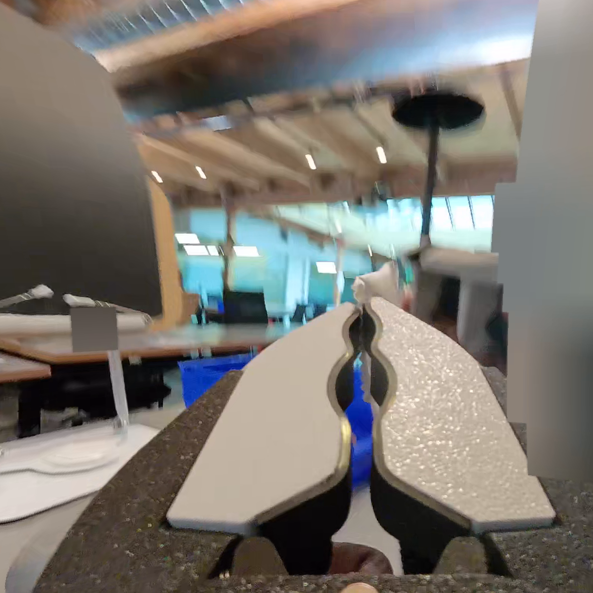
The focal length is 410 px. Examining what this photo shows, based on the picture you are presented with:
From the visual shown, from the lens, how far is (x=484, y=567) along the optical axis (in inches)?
1.98

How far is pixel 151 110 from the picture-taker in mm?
3778

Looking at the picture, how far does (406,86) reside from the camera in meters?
3.892

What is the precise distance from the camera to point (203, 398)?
90 millimetres

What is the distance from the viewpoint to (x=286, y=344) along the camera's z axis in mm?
106

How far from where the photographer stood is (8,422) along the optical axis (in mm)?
1948

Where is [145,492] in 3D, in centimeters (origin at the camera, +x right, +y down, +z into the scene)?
(-2.4, 3.3, 7.0)

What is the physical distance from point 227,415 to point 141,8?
3.301 metres

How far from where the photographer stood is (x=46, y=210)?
21.25 inches

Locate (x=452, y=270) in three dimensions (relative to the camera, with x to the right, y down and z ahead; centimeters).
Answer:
(9.0, -1.4, 21.8)

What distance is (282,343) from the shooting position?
4.17 inches

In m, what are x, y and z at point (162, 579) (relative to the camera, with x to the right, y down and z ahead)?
(-0.018, 0.040, 0.057)

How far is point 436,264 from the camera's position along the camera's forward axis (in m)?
0.218

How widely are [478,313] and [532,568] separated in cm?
20.3
